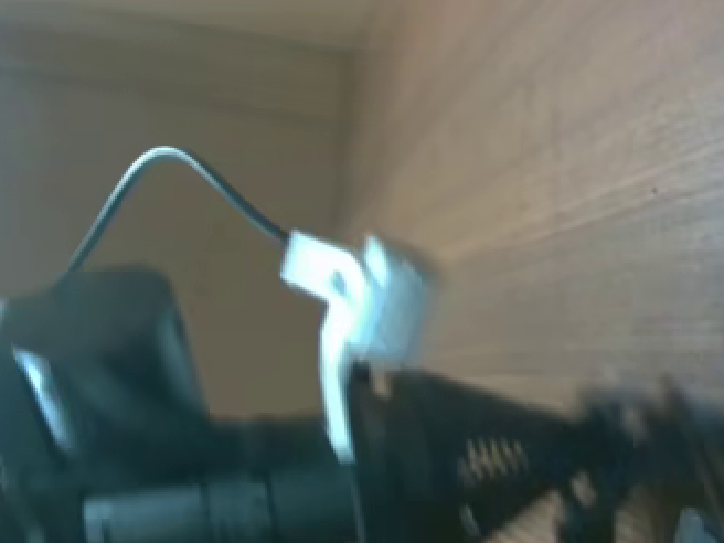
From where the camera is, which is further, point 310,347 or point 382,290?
point 310,347

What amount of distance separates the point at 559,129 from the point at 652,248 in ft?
0.38

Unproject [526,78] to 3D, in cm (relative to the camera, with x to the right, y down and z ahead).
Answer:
(10.3, -12.1, 45.4)

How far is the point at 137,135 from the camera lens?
3.356 feet

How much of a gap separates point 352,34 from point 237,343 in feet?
1.54

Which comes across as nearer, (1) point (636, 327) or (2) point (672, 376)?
(2) point (672, 376)

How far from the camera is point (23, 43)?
1009 mm

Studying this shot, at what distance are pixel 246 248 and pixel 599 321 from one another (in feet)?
2.43

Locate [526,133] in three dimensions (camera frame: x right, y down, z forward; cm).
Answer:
(10.1, -8.5, 44.6)

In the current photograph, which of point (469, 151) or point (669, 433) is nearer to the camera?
point (669, 433)

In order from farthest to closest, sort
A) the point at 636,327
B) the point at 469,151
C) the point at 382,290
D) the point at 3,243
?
the point at 3,243
the point at 469,151
the point at 636,327
the point at 382,290

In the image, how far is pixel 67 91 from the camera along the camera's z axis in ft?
3.33

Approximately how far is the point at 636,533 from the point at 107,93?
94.1cm

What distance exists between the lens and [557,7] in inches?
16.65

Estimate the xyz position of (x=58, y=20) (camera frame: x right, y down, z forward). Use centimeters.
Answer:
(-43.8, -36.2, 102.1)

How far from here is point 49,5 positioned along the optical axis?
1.01 m

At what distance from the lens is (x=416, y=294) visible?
25.0 cm

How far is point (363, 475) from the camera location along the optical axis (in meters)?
0.24

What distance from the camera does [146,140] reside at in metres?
1.02

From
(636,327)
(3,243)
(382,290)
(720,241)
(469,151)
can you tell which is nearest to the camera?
(382,290)

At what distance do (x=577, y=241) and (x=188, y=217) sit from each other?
0.74 meters

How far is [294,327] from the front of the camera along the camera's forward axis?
3.389 feet

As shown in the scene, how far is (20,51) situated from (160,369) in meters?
0.94
